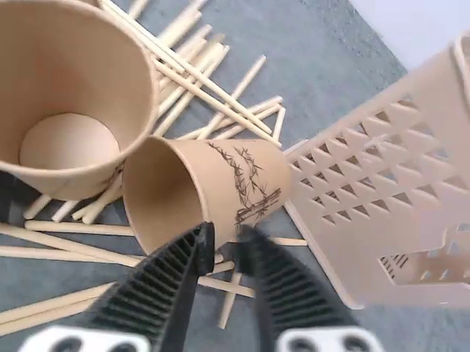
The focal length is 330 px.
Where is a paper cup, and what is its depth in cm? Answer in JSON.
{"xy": [181, 183], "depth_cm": 23.6}
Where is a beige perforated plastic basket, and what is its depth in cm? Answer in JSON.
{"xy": [379, 203], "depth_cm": 21.2}
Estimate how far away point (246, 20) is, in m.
0.33
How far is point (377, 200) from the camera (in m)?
0.21
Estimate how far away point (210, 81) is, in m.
0.28
